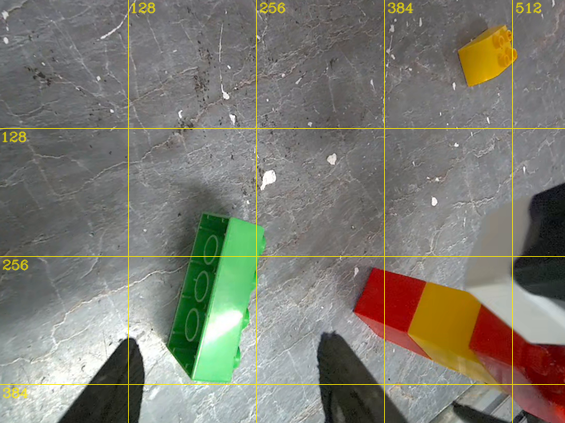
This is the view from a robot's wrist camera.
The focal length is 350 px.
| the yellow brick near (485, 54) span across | 4.7 cm. |
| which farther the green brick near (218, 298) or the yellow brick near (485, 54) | The yellow brick. |
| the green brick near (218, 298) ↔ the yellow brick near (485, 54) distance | 29.6 cm. |
